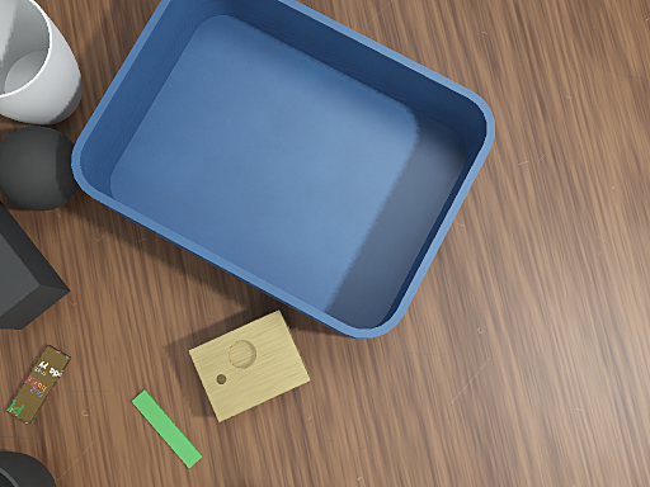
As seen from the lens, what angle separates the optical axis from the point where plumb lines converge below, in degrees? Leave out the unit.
8
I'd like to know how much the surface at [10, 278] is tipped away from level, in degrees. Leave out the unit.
0
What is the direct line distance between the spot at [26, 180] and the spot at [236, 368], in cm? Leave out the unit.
18.5
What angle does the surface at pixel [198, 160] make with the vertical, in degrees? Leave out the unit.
90
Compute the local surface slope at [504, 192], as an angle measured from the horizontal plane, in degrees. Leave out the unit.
0
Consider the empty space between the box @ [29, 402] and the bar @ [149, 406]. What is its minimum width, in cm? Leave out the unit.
5.3
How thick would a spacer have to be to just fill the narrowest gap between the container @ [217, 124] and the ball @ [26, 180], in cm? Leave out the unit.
0.8
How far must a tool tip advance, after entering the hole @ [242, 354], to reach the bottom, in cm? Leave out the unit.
0.6
